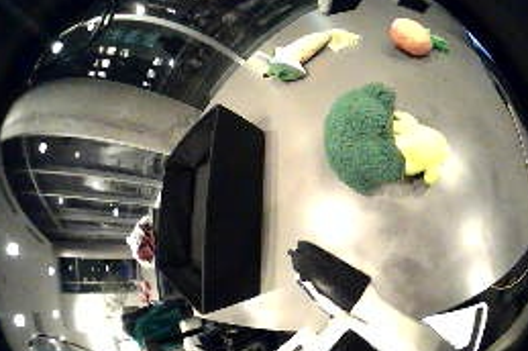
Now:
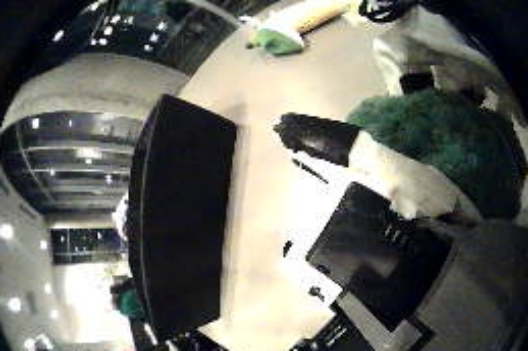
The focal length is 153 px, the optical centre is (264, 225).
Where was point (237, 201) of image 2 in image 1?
[272, 182]
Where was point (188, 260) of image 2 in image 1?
[238, 225]
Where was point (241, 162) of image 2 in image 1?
[272, 155]
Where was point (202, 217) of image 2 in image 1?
[248, 192]
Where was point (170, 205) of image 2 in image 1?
[227, 177]
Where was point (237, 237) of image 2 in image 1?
[275, 208]
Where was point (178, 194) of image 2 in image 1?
[232, 172]
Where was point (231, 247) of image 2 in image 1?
[270, 219]
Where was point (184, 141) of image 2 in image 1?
[234, 137]
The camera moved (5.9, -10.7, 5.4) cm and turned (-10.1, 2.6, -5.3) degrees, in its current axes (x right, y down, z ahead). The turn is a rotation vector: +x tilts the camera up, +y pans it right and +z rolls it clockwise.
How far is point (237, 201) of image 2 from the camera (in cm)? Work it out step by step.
Same point in image 1: (272, 182)
Lens distortion: small
With the camera's turn undone = (272, 182) rotated by (10.1, -2.6, 5.3) degrees = (271, 152)
Shift in y = 152 - 201 = -49 px
Pixels from centre = 152 - 225 = -73 px
Depth = (focal length × move down - pixels from centre × move ahead) / shift = (153 × (-10.7) - (-73) × 5.4) / (-49) = (-1637.1 - (-394.2)) / (-49) = -1242.9 / (-49) = 25.4 cm
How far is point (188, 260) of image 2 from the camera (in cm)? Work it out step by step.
Same point in image 1: (238, 225)
Lens distortion: too large to triangulate
Estimated depth ≈ 21.8 cm
